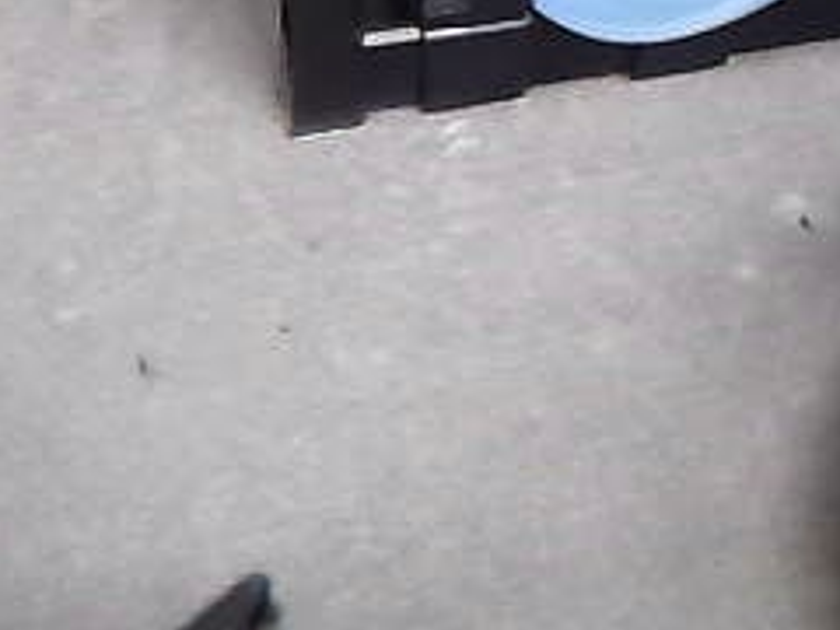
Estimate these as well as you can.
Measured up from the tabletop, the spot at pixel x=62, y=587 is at 0.0 centimeters.
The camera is 30.0 centimeters above the tabletop.
